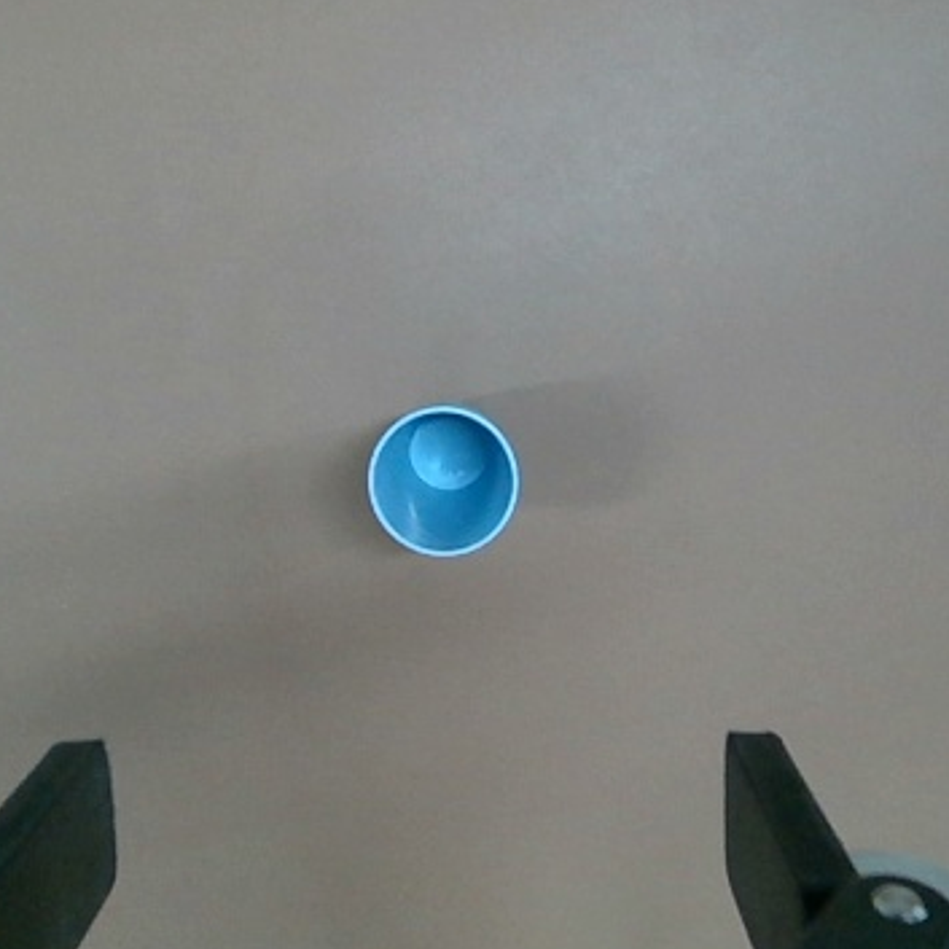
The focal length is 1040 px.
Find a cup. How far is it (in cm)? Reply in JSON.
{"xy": [442, 471], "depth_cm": 62.9}
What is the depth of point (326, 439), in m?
0.64
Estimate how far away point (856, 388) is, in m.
0.63
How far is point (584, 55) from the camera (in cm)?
61.6
